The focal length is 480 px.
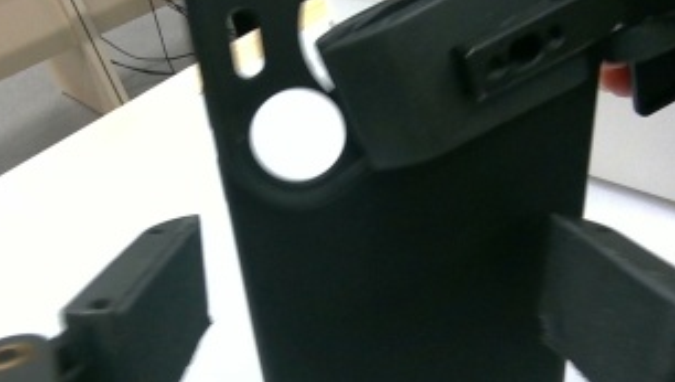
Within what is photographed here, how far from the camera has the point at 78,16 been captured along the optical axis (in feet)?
4.866

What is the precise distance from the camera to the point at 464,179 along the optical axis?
0.342 ft

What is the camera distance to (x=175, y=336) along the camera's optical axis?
101 mm

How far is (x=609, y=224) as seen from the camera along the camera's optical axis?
0.266m

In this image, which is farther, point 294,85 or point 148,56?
point 148,56

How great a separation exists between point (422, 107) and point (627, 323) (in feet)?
0.194

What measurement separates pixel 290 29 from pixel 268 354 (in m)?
0.076

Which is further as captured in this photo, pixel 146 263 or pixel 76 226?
pixel 76 226

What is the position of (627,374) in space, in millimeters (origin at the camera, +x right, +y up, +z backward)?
(55, -35, -89)

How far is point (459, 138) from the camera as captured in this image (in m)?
0.074

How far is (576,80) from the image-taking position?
9.3 centimetres

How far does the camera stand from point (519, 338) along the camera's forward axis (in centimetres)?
12.2

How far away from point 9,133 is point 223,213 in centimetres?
193.7

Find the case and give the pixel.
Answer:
(398,299)

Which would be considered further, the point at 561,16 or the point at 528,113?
the point at 528,113

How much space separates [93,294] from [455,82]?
0.236 ft

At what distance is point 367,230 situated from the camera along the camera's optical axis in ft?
0.290

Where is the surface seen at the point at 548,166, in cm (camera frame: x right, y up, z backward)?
(4.7, 0.5, -10.7)
